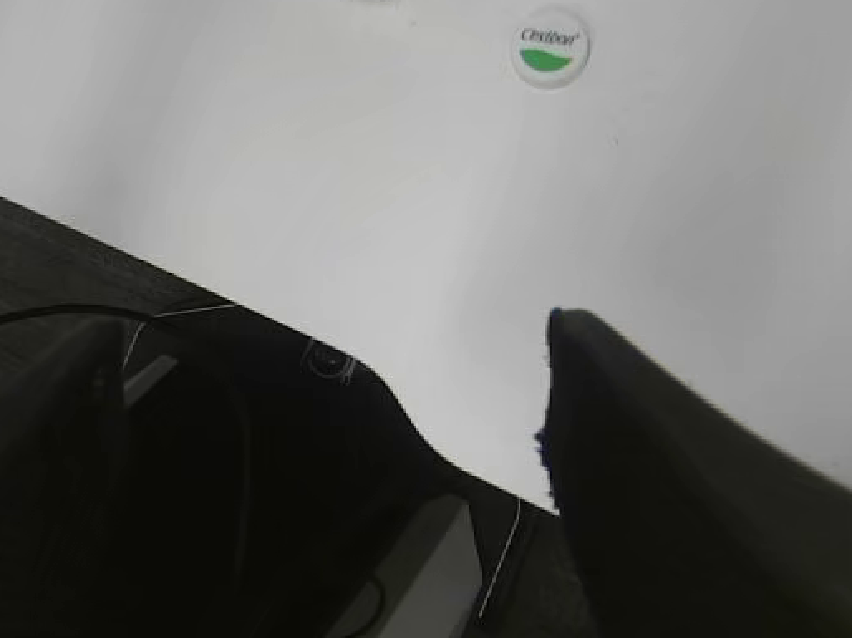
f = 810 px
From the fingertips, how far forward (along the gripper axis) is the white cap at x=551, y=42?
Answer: Roughly 23.8 cm.
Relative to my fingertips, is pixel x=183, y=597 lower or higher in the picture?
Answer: In the picture, pixel x=183, y=597 appears lower than the fingertips.
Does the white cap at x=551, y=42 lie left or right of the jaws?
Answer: Right for the white cap at x=551, y=42.
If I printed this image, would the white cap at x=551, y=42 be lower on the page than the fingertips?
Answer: No.
